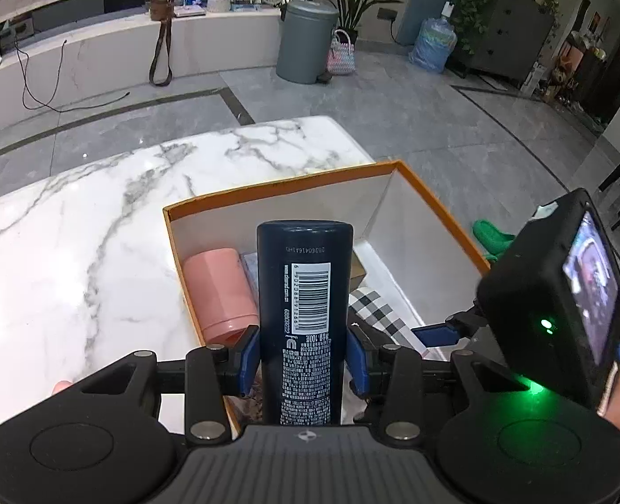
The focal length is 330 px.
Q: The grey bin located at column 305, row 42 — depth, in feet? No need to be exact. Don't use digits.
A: four feet
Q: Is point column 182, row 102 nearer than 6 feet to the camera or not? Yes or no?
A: yes
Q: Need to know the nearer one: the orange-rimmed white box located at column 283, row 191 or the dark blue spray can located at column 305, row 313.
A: the dark blue spray can
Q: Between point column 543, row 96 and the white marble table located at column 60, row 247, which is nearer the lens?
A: the white marble table located at column 60, row 247
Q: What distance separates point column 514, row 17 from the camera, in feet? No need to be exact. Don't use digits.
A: six feet
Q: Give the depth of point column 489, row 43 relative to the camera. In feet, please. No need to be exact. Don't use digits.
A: six feet
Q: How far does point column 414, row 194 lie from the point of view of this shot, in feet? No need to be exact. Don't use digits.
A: one foot
